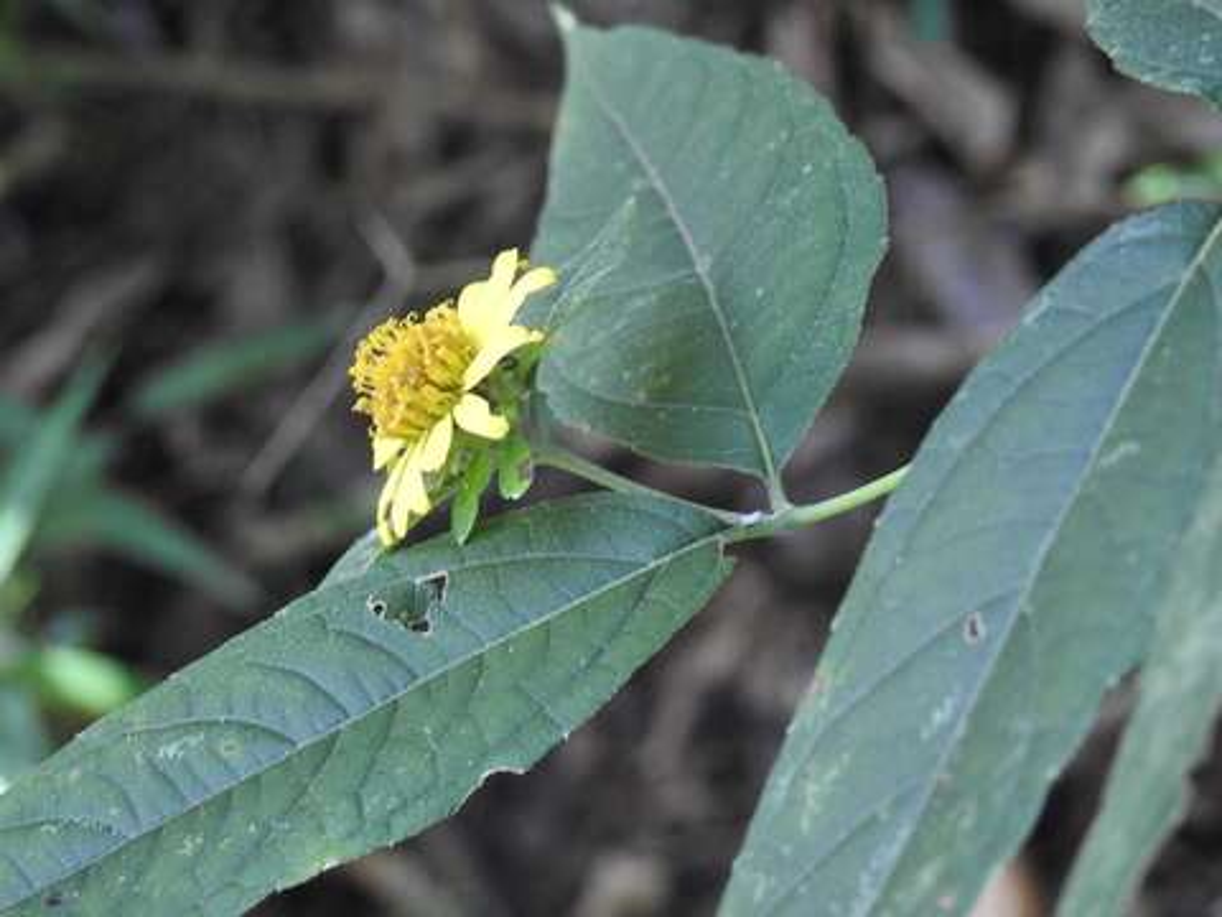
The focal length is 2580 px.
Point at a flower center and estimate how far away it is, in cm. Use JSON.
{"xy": [413, 373], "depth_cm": 21.2}
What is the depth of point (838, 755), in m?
0.175
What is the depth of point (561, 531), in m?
0.200
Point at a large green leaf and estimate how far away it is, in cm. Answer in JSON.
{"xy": [701, 250], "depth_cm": 22.5}
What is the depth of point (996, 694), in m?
0.169
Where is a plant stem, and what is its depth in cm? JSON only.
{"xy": [617, 480], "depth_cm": 20.5}
